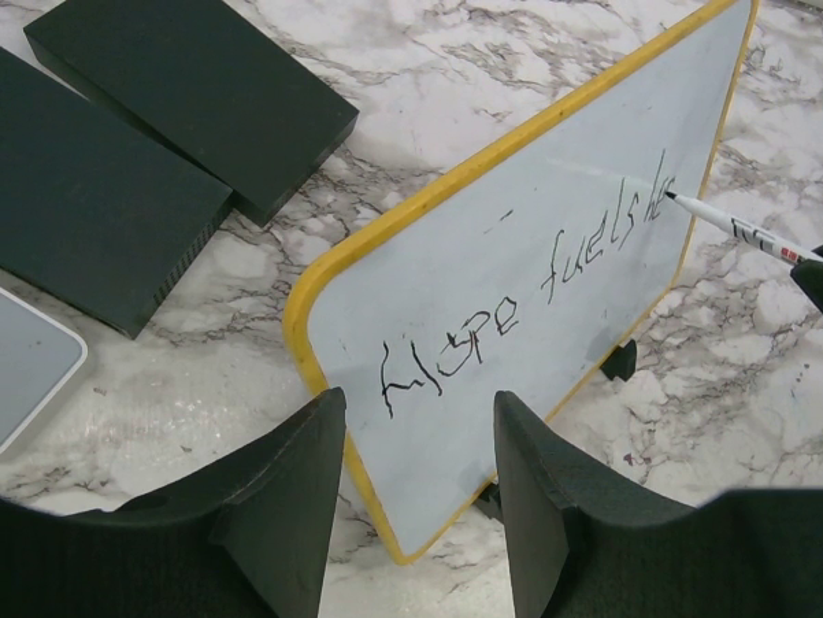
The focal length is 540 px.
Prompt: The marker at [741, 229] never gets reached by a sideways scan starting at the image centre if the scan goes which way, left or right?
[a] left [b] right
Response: a

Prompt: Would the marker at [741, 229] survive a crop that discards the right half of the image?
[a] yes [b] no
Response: b

